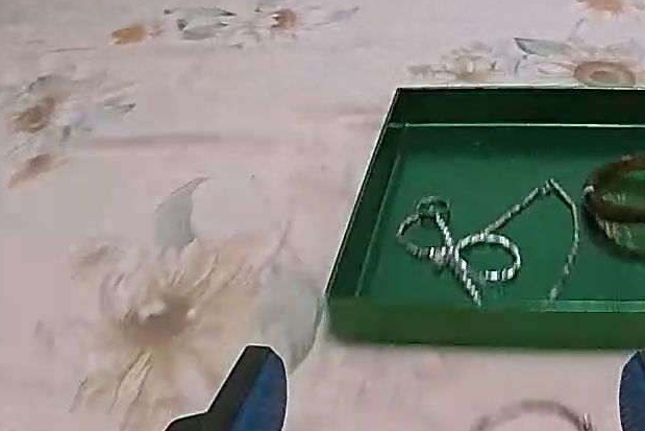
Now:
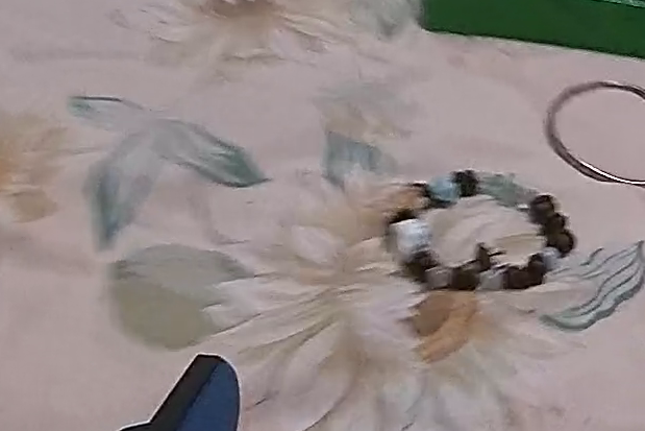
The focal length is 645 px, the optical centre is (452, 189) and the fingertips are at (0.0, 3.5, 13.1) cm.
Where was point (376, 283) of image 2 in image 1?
out of view
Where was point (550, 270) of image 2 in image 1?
out of view
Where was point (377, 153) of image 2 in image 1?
out of view
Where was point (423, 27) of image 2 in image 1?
[336, 342]
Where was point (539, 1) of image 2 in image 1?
[449, 316]
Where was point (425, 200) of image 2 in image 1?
out of view
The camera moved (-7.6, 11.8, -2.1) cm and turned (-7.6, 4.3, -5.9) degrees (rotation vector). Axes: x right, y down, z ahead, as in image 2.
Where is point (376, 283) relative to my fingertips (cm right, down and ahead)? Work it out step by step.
Match in image 1: out of view, so can't triangulate
Depth ≈ 22.1 cm
Right of the camera = (x - centre x) · depth / focal length = (376 - 452) · 22.1 / 645 = -2.6 cm
Down from the camera = (y - centre y) · depth / focal length = (283 - 189) · 22.1 / 645 = 3.2 cm
From the fingertips = (right, down, depth) - fingertips = (-2.6, 3.2, 22.1) - (0.0, 3.5, 13.1) = (-2.6, -0.3, 9.0) cm
Would closing now pinch that exact spot? no
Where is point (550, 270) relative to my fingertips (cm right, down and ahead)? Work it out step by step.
Match in image 1: out of view, so can't triangulate
Depth ≈ 23.4 cm
Right of the camera = (x - centre x) · depth / focal length = (550 - 452) · 23.4 / 645 = 3.6 cm
Down from the camera = (y - centre y) · depth / focal length = (270 - 189) · 23.4 / 645 = 2.9 cm
From the fingertips = (right, down, depth) - fingertips = (3.6, 2.9, 23.4) - (0.0, 3.5, 13.1) = (3.6, -0.6, 10.3) cm
Would closing now pinch that exact spot? no
